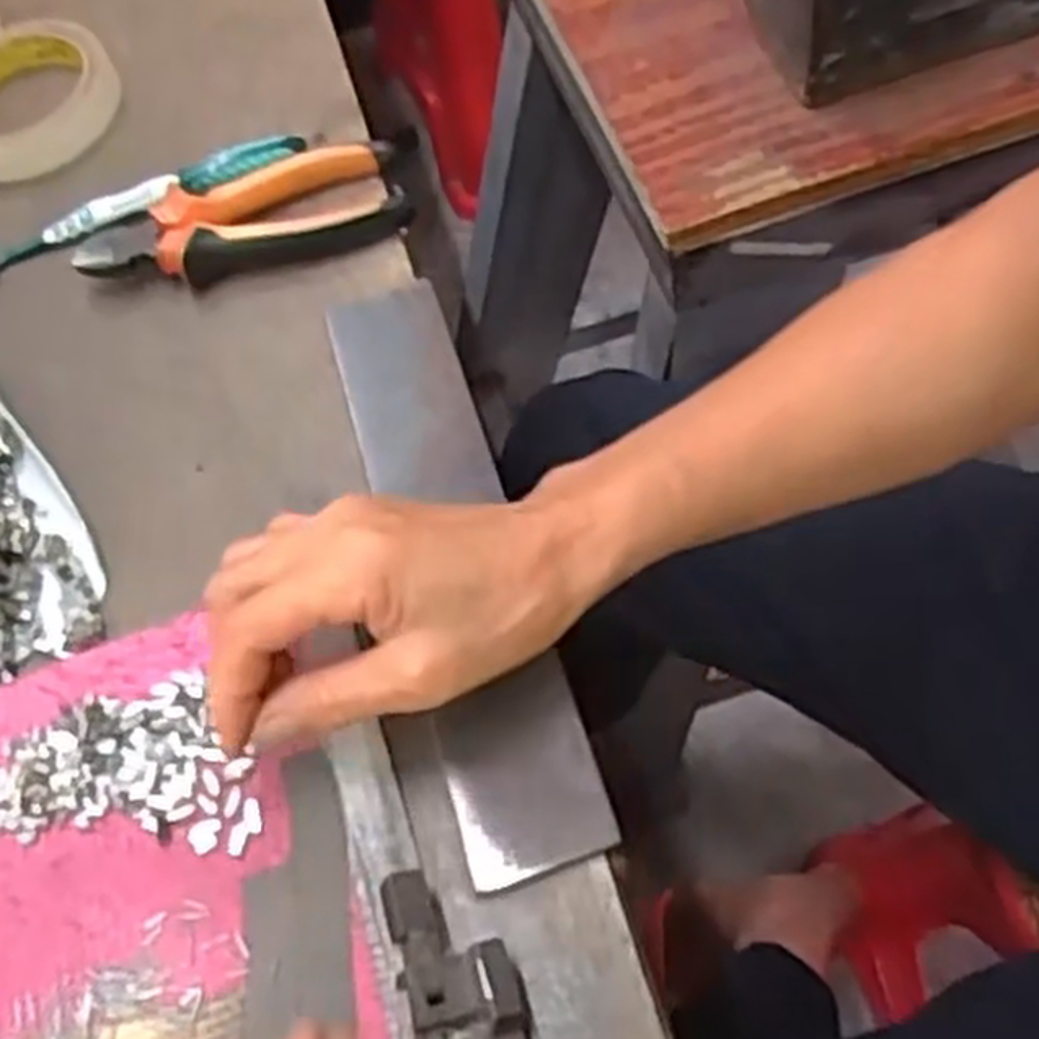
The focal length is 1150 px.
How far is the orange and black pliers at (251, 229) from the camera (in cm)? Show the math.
Edges: (77, 272), (398, 190)
Real span parallel to the image plane ≈ 15.5 cm
Span in pixels = sqrt((398 - 77)^2 + (272 - 190)^2) = 331 px
Distance = focal length * real span / span in pixels = 1150 * 15.5 / 331 = 53.9 cm
